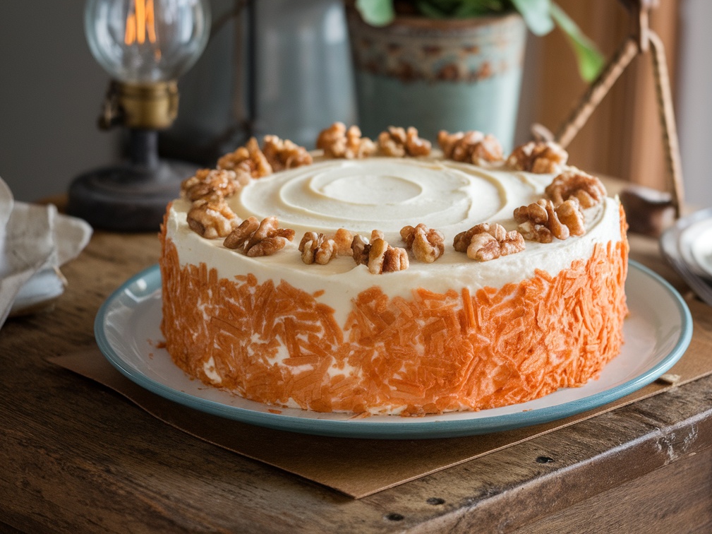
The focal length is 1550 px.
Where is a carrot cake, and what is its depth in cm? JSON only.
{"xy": [394, 273], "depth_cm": 72.7}
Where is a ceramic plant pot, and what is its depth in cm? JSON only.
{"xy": [438, 73], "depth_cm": 131.6}
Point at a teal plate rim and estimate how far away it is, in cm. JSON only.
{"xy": [399, 423], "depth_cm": 71.0}
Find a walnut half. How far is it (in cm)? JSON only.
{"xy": [258, 237], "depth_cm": 76.4}
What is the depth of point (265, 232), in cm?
76.9
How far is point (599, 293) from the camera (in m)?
0.786
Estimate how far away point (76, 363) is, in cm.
82.4
